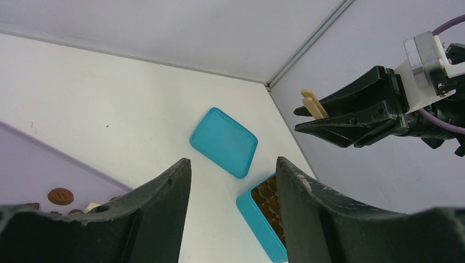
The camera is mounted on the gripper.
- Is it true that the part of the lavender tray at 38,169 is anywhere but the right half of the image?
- yes
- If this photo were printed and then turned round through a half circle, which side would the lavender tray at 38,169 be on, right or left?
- right
